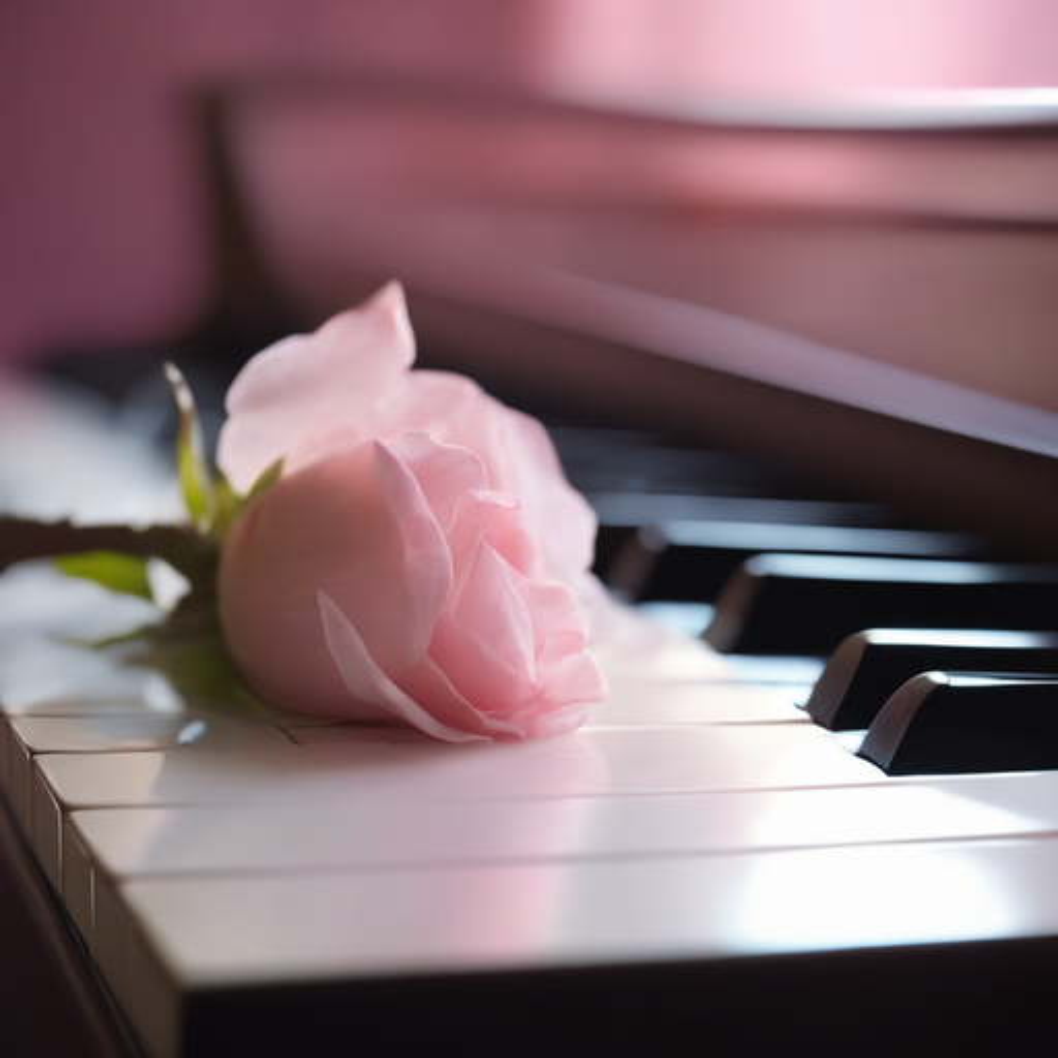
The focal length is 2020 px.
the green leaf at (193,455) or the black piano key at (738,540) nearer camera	The green leaf
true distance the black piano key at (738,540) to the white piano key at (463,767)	2.6 inches
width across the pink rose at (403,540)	1.1 inches
